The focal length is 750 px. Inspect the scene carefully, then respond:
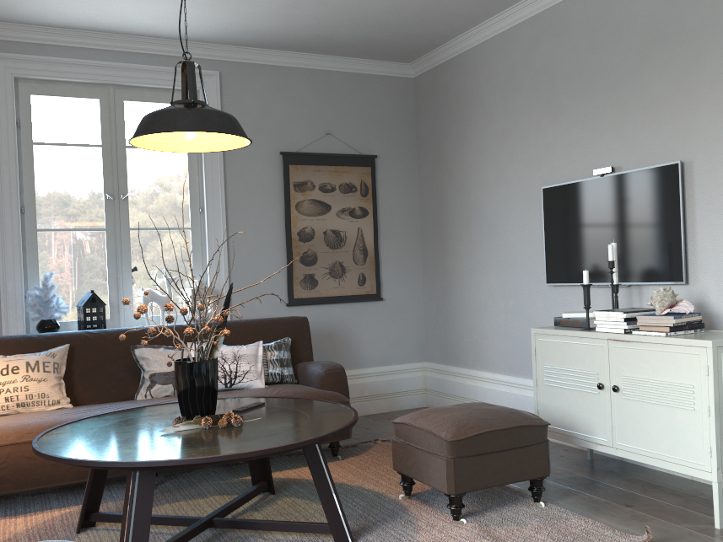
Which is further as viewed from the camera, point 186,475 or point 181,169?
point 181,169

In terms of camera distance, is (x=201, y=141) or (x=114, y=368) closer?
(x=201, y=141)

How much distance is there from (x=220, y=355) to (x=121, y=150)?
66.3 inches

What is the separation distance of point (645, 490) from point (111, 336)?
3.04 meters

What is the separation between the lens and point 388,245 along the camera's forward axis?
5911 millimetres

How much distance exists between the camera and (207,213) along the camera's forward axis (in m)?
5.29

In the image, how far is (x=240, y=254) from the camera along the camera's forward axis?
17.7ft

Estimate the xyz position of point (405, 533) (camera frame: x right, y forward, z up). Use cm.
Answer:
(18, 304, -108)

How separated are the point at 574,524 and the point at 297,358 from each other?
7.56ft

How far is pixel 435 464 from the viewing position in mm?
3164

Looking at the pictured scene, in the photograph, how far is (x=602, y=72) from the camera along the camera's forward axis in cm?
413

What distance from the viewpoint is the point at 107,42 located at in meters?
5.02

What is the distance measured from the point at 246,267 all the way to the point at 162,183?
32.4 inches

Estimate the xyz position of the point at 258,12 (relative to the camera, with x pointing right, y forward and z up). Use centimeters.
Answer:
(-64, 468, 161)

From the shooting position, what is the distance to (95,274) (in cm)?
502

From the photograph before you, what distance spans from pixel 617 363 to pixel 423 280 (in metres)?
2.74

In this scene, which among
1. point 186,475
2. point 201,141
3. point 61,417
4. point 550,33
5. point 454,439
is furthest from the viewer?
point 550,33

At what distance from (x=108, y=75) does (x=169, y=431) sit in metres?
2.94

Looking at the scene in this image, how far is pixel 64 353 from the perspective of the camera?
423 centimetres

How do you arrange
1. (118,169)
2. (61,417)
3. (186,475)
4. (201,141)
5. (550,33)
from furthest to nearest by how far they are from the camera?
(118,169) → (550,33) → (186,475) → (61,417) → (201,141)

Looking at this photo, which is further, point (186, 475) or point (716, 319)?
point (186, 475)

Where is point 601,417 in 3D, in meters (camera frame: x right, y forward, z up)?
(1.14, 3.51, -0.70)

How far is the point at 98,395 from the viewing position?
14.2ft
